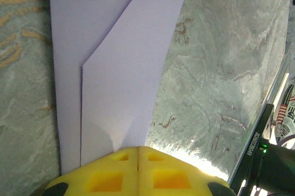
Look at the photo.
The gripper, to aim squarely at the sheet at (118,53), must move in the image up.
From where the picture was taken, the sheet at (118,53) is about 8.0 centimetres away.
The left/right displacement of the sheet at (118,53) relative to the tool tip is 0.6 centimetres to the left.
